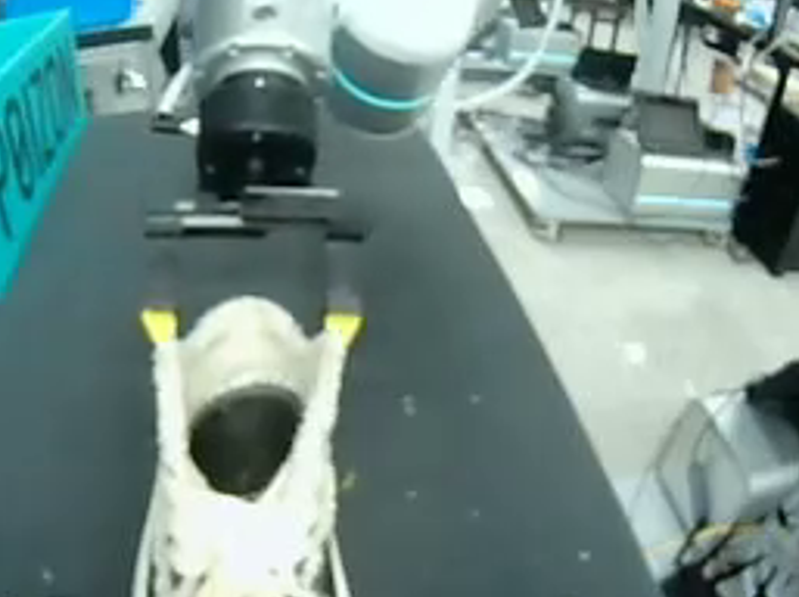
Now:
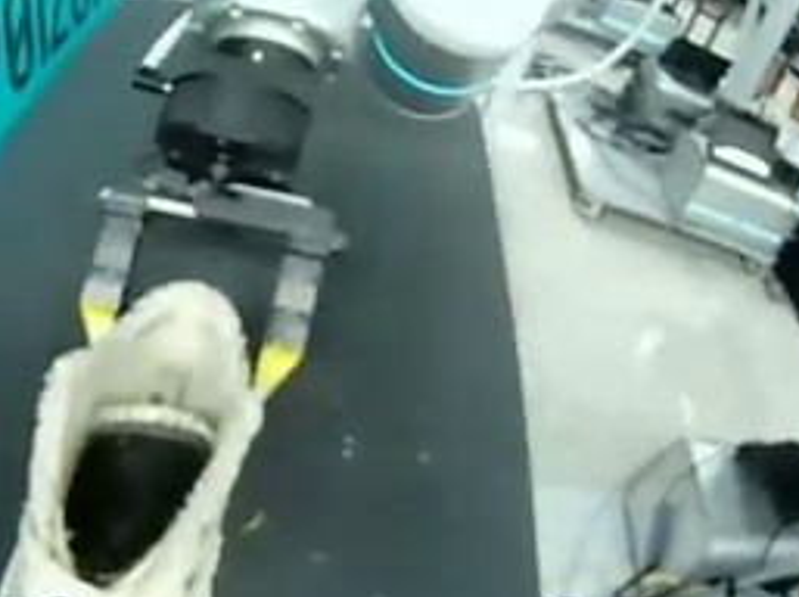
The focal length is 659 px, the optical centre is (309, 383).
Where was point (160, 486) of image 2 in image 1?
[267, 440]
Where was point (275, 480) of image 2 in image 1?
[352, 447]
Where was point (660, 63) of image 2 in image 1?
[574, 78]
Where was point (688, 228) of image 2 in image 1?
[643, 221]
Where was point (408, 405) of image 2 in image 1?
[445, 369]
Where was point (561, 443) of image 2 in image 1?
hidden
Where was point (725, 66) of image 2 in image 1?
[633, 62]
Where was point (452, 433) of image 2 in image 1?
[489, 381]
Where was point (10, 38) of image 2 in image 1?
[14, 152]
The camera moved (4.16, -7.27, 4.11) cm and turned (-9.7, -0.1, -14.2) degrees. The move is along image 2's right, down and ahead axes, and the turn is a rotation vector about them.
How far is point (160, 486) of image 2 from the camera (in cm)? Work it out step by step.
In image 1: (267, 440)
Lens distortion: small
Corrected for the turn = (267, 440) rotated by (9.7, 0.1, 14.2) degrees = (269, 317)
Parallax in y = 317 - 486 = -169 px
Pixels from centre = 317 - 383 = -66 px
Depth = (focal length × move down - pixels from centre × move ahead) / parallax = (659 × (-7.27) - (-66) × 4.11) / (-169) = (-4790.93 - (-271.26)) / (-169) = -4519.67 / (-169) = 26.7 cm
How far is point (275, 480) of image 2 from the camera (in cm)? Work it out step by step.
In image 1: (352, 447)
Lens distortion: small
Corrected for the turn = (352, 447) rotated by (9.7, 0.1, 14.2) degrees = (350, 345)
Parallax in y = 345 - 480 = -135 px
Pixels from centre = 345 - 383 = -38 px
Depth = (focal length × move down - pixels from centre × move ahead) / parallax = (659 × (-7.27) - (-38) × 4.11) / (-135) = (-4790.93 - (-156.18)) / (-135) = -4634.75 / (-135) = 34.3 cm
